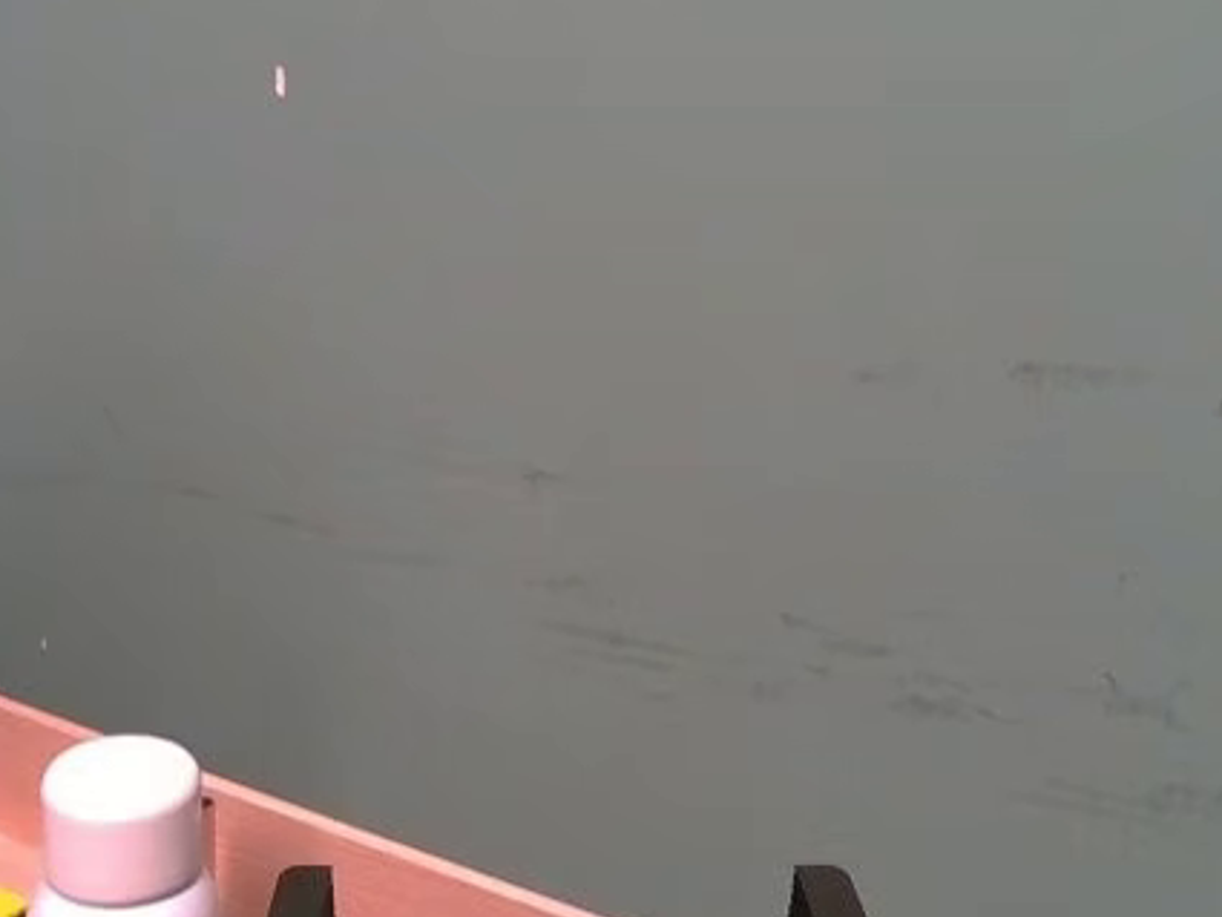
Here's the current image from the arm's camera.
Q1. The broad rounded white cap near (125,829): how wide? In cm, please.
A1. Around 3 cm.

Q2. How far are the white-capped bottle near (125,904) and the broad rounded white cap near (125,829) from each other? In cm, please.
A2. Around 2 cm.

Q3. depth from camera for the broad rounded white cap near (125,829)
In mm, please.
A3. Around 249 mm.

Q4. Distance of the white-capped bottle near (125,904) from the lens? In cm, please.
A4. Around 25 cm.

